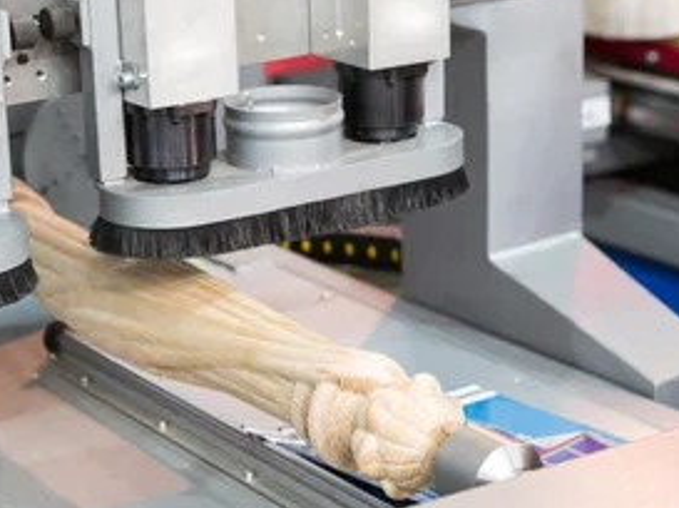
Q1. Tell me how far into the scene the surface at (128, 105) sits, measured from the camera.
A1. Approximately 226 cm.

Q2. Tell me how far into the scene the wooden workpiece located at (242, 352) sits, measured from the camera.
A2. Approximately 237 cm.

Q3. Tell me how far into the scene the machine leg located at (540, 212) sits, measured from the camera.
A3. Approximately 290 cm.

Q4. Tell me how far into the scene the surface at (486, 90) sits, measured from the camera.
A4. Approximately 282 cm.

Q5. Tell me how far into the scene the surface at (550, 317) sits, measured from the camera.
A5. Approximately 278 cm.

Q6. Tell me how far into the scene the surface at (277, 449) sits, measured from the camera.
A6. Approximately 242 cm.

